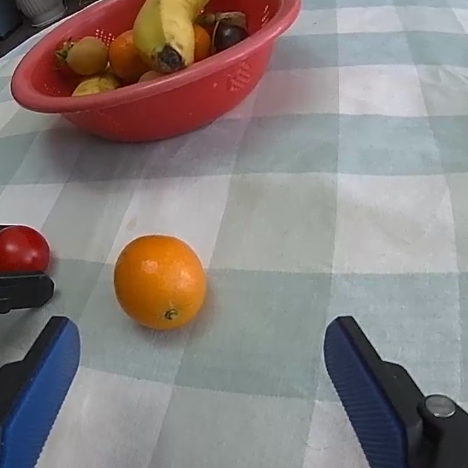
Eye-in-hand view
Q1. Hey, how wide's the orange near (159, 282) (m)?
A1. About 0.036 m across.

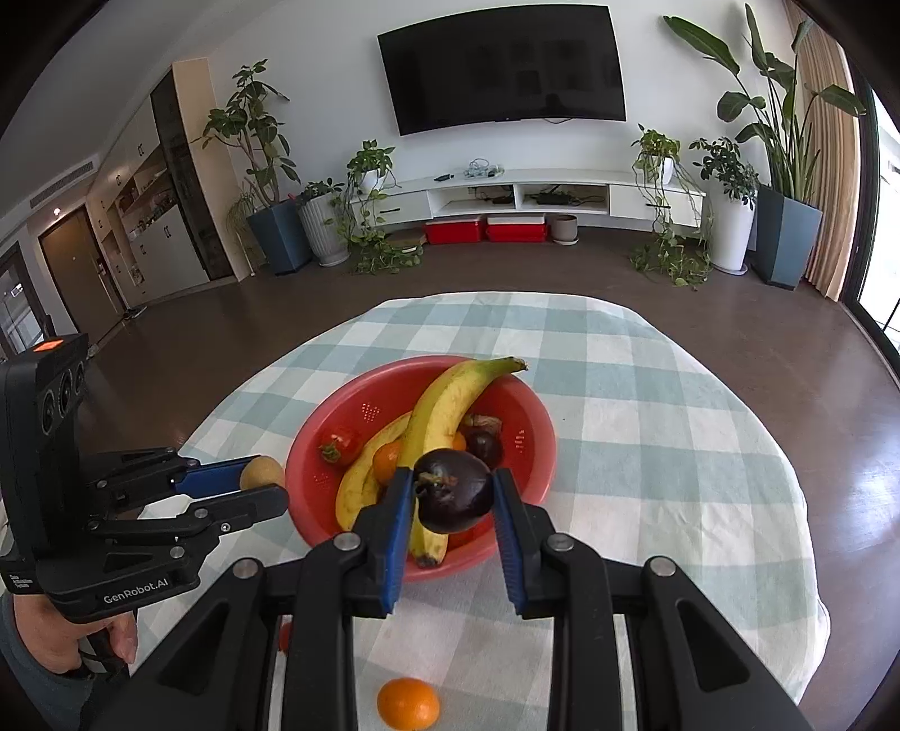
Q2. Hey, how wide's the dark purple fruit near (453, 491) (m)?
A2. About 0.026 m across.

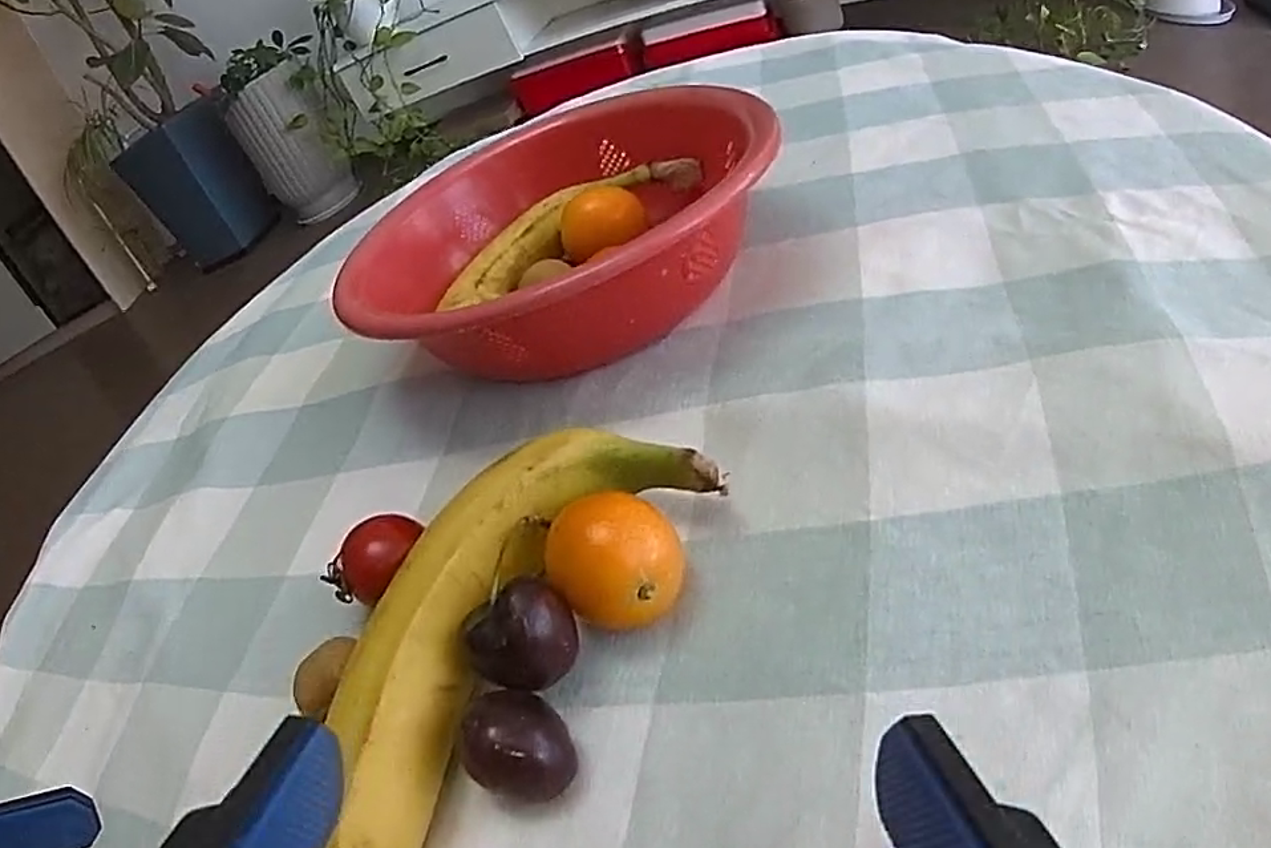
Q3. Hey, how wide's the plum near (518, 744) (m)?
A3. About 0.028 m across.

